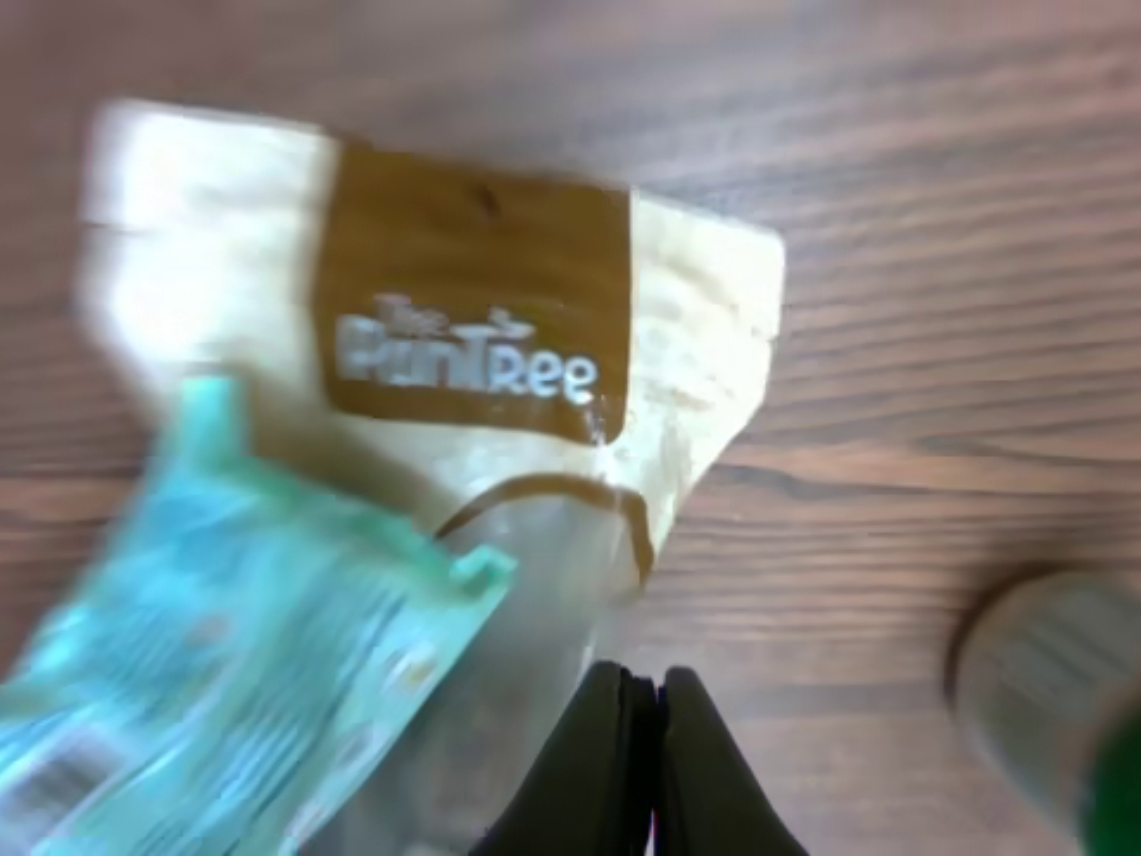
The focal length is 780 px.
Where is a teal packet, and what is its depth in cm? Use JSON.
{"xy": [241, 655], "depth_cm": 16.1}
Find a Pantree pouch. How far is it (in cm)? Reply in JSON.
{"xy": [493, 331], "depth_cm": 16.2}
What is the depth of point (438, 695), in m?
0.176
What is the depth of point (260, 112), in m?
0.184
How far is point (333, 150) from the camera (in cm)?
17.1
